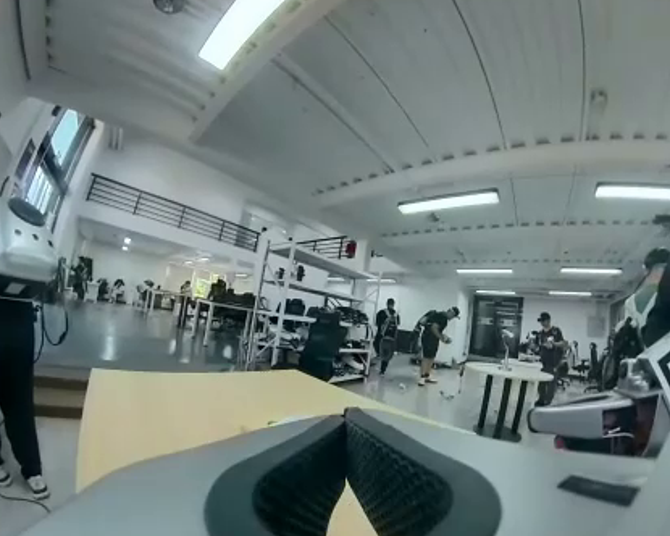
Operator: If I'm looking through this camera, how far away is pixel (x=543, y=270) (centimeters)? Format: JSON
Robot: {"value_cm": 437.0}
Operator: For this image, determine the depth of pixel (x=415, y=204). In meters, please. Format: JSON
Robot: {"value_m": 2.713}
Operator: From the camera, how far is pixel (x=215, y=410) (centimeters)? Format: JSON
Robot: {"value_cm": 63.6}
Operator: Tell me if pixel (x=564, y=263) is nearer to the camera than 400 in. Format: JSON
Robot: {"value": true}
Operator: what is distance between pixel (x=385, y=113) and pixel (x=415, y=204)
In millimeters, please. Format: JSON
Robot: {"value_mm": 1083}
